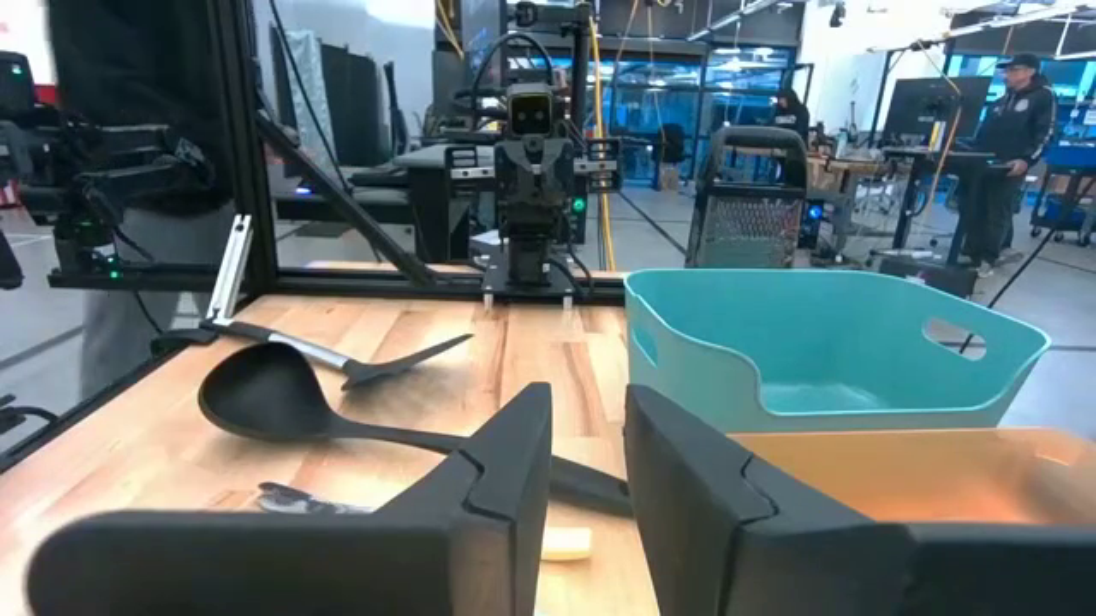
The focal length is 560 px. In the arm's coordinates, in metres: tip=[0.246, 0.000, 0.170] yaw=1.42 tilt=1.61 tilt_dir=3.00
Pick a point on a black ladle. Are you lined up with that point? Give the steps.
Black ladle: at (261, 394)
Spot straight below the gripper: below the image
Gap right in the image ~ -0.219 m
Gap up in the image ~ 0.279 m
Image right, in the arm's axes = (cos(yaw), sin(yaw)) = (cos(1.42), sin(1.42)) = (0.150, 0.989)
Image up, in the arm's axes = (-sin(yaw), cos(yaw)) = (-0.989, 0.150)
Move = gap right * image right + gap up * image up = -0.219 * (0.150, 0.989) + 0.279 * (-0.989, 0.150) = (-0.309, -0.175) m
Goal = tip + move = (0.246, 0.000) + (-0.309, -0.175) = (-0.063, -0.175) m
Distance to move = sqrt((-0.309)**2 + (-0.175)**2) = 0.355 m
Lined up (within 0.02 m)? 0.355 >= 0.02, so no
